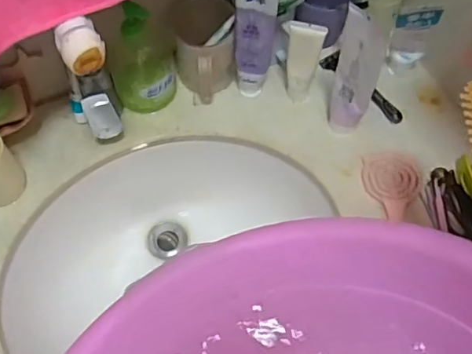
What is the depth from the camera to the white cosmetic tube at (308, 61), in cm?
68.5
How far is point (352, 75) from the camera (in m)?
0.605
